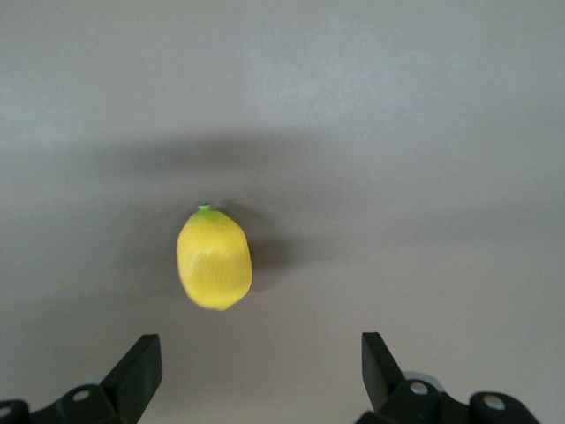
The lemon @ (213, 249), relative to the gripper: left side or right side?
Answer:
left
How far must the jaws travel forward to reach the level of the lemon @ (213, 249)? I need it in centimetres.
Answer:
11.3 cm
